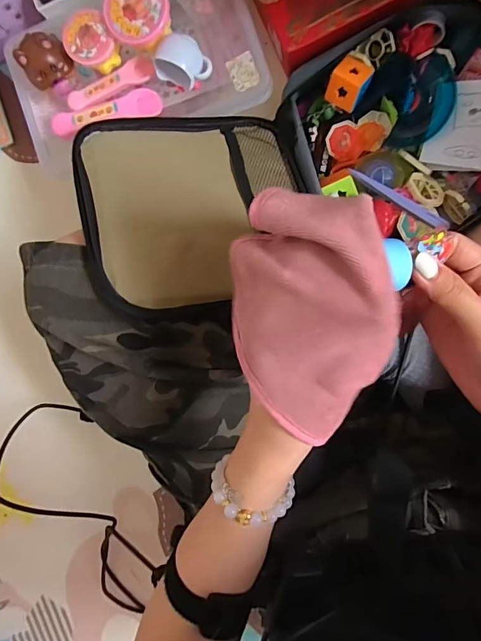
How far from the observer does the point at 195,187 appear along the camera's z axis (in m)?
0.432

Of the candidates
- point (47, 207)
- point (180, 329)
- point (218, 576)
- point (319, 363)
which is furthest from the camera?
point (47, 207)

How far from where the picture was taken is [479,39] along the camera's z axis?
0.419 m

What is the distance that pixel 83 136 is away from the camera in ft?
1.348

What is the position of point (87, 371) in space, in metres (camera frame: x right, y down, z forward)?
(-0.134, 0.045, 0.378)

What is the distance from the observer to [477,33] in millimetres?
415

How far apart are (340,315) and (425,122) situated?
0.350 metres

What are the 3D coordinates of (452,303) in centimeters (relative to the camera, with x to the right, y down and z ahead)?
(11.9, -0.9, 23.0)

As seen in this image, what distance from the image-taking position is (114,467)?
1.961ft

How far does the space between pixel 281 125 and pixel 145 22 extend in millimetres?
169

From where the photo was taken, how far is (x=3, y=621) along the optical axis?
649 mm

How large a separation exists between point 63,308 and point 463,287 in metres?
0.297

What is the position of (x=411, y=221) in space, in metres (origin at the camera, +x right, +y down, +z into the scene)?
(0.178, -0.103, 0.426)

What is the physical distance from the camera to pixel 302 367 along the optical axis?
214mm

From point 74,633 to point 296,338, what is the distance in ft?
2.143

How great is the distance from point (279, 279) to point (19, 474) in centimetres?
56.2

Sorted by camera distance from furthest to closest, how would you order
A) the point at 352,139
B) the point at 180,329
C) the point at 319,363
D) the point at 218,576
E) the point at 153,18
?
the point at 352,139
the point at 153,18
the point at 180,329
the point at 218,576
the point at 319,363

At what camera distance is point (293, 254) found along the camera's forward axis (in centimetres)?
20.7

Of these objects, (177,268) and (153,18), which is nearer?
(177,268)

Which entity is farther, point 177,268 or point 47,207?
point 47,207

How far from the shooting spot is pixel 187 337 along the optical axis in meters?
0.367

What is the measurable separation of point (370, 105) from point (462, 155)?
0.117m

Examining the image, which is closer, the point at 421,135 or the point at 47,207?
the point at 421,135
